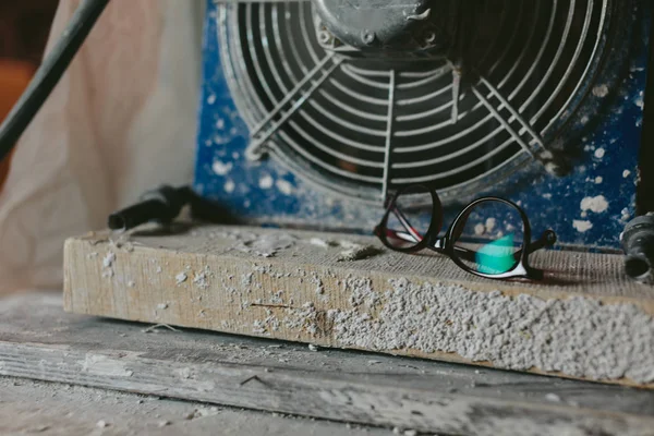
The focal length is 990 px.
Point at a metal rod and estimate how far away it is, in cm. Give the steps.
Position in the image: (389, 134)
Edges: (385, 198), (392, 70)
Size in the image = √((392 − 385)² + (198 − 70)²) = 128 px
Actual size ≈ 10.2 cm
Depth = focal length × actual size ÷ size in the image = 990 × 10.2 ÷ 128 = 78.9 cm
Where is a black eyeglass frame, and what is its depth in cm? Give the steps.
Position in the image: (456, 228)
Edges: (382, 219), (554, 243)
Size in the image = √((554 − 382)² + (243 − 219)²) = 174 px
Actual size ≈ 12.0 cm
Depth = focal length × actual size ÷ size in the image = 990 × 12.0 ÷ 174 = 68.3 cm
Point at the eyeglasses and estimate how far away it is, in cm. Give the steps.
Position in the image: (467, 237)
Edges: (384, 215), (554, 243)
Size in the image = √((554 − 384)² + (243 − 215)²) = 172 px
Actual size ≈ 13.2 cm
Depth = focal length × actual size ÷ size in the image = 990 × 13.2 ÷ 172 = 76.0 cm
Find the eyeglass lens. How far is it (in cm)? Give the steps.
Position in the image: (489, 238)
Edges: (472, 269), (509, 205)
Size in the image = √((509 − 472)² + (269 − 205)²) = 74 px
Actual size ≈ 5.8 cm
Depth = focal length × actual size ÷ size in the image = 990 × 5.8 ÷ 74 = 77.6 cm
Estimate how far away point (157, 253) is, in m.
0.72
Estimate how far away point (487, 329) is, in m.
0.65
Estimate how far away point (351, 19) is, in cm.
73.7
